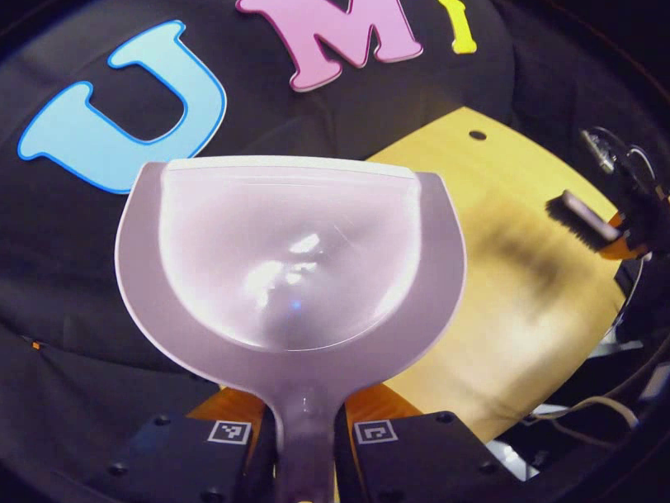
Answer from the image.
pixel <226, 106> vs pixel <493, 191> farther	pixel <493, 191>
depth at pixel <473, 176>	0.35 m
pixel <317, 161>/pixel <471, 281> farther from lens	pixel <471, 281>
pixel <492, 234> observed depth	0.30 m
